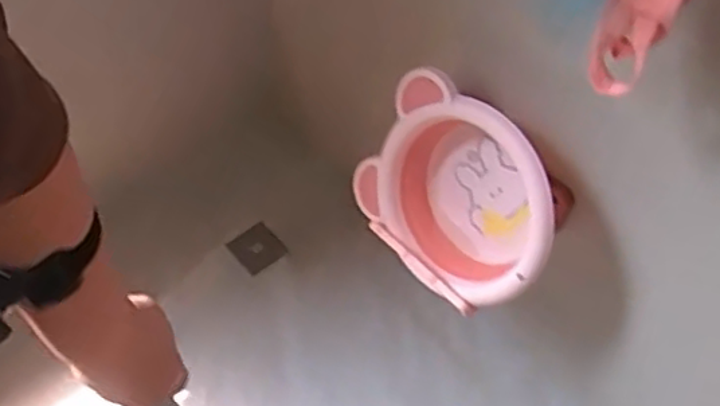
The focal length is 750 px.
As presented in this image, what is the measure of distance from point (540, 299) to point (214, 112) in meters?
0.663

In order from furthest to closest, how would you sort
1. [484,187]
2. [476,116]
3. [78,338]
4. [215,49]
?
[215,49] > [484,187] > [476,116] > [78,338]

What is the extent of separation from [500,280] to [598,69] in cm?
38.4

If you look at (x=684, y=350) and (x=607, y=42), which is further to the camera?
(x=684, y=350)

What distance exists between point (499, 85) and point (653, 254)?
32.8cm

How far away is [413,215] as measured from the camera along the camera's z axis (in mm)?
1168

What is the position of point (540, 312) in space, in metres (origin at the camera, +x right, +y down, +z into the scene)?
(0.297, 0.180, 1.234)

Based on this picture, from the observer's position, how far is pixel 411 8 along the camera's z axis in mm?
1073

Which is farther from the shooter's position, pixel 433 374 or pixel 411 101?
pixel 433 374

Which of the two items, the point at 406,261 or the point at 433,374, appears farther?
the point at 433,374

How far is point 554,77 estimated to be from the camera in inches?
37.97

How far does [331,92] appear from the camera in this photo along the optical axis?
1.255 metres

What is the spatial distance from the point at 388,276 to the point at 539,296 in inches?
12.62

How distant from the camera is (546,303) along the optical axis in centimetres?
122.2

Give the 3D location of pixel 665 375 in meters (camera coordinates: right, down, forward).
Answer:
(0.464, 0.262, 1.140)

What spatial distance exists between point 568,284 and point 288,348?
543 mm

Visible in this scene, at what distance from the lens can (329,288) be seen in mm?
1468

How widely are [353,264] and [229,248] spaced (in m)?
0.255

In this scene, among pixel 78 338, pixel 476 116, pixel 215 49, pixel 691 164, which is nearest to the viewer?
pixel 78 338

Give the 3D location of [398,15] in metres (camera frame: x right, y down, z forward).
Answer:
(0.056, -0.273, 1.095)

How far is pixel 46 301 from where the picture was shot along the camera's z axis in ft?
1.556

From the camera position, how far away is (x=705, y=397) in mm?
1109

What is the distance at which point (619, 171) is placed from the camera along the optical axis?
1.014 metres
